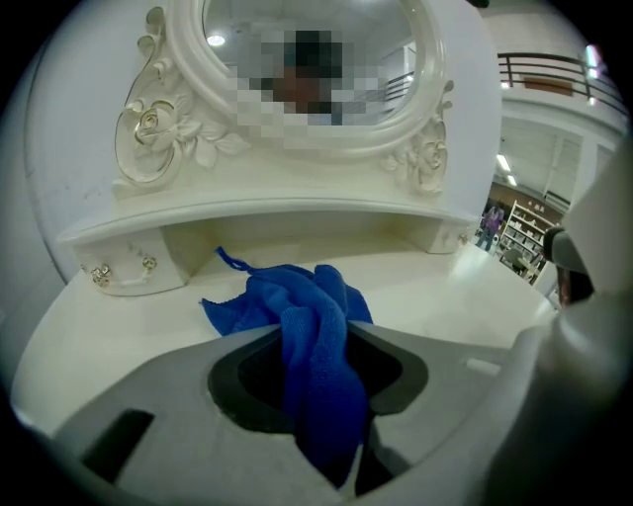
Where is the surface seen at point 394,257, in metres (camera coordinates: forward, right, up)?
(0.237, 0.131, -0.012)

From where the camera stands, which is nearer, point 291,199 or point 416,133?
point 291,199

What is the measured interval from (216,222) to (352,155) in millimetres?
236

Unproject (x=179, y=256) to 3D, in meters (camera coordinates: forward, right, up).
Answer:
(0.122, -0.142, -0.007)

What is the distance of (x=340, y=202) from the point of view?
0.462 feet

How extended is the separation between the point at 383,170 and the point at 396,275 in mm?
199

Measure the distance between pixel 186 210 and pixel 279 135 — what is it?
0.497 feet

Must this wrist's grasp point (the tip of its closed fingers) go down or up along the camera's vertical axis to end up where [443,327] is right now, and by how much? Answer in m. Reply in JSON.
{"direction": "down", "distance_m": 0.034}

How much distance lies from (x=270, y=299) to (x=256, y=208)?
0.073 m

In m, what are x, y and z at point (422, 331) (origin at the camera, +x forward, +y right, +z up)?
(0.125, 0.110, -0.085)

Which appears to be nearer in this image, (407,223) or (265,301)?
(265,301)

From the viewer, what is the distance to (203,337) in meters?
0.098

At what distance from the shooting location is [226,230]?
8.13 inches

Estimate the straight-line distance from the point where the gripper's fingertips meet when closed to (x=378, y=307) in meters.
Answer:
0.072

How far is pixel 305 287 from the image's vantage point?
10.3cm

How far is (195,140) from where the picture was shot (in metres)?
0.140

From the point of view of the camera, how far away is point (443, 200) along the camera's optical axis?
1.118 feet

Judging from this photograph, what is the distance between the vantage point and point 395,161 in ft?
0.818

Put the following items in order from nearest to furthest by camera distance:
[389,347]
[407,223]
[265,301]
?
[389,347] → [265,301] → [407,223]

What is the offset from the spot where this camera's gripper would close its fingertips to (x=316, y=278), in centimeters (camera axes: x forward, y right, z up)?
(0.2, -0.9, 3.2)

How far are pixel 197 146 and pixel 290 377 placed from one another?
0.269 metres

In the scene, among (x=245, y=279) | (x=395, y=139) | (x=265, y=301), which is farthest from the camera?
(x=395, y=139)

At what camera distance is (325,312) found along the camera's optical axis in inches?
3.33

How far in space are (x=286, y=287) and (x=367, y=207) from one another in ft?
0.378

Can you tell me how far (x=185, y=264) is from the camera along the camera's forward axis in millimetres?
132

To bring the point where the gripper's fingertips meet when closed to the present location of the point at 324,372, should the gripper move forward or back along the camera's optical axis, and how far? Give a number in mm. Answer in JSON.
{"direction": "back", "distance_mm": 48}

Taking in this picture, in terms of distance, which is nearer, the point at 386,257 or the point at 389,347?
the point at 389,347
